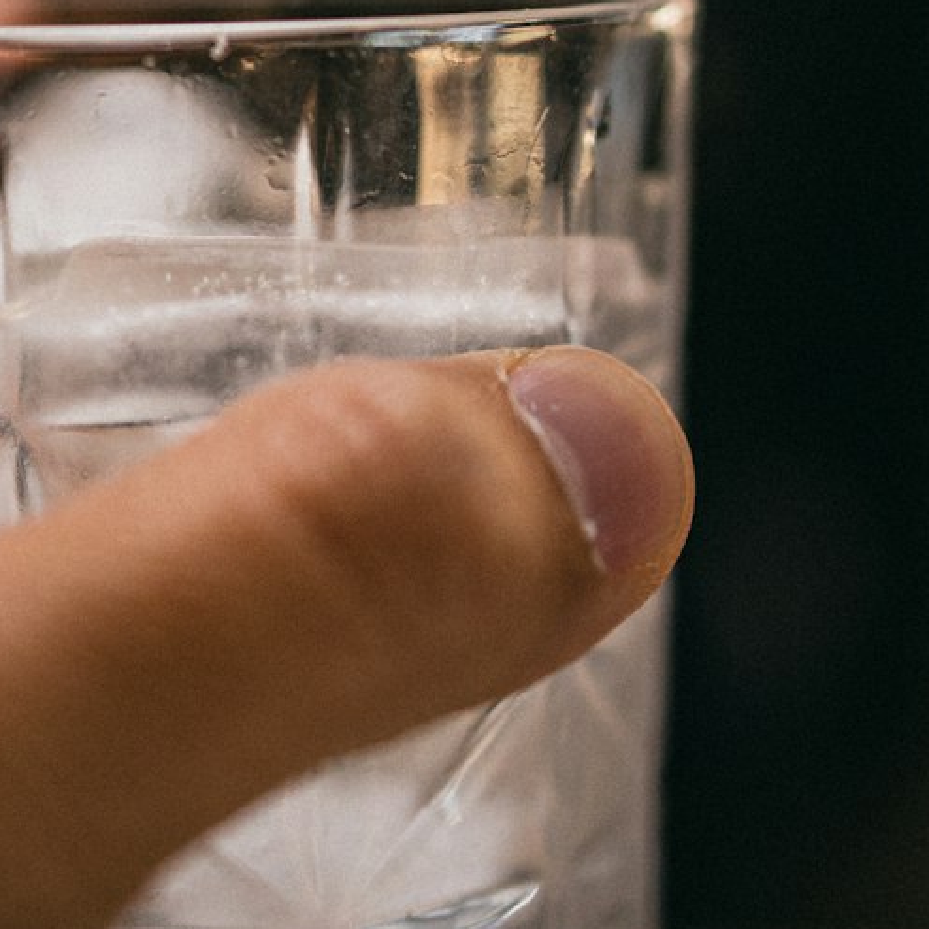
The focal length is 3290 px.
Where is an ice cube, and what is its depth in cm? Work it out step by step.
Position in the image: (121, 161)
Edge pixels: (2, 178), (247, 142)
Size in the image = √((247 − 2)² + (178 − 142)²) = 248 px
Actual size ≈ 1.8 cm
Depth = focal length × actual size / size in the image = 3290 × 1.8 / 248 = 23.9 cm
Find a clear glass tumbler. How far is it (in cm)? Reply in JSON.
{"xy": [114, 328], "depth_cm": 24.1}
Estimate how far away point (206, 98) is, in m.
0.234
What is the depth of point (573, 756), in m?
0.257
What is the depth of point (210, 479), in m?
0.218
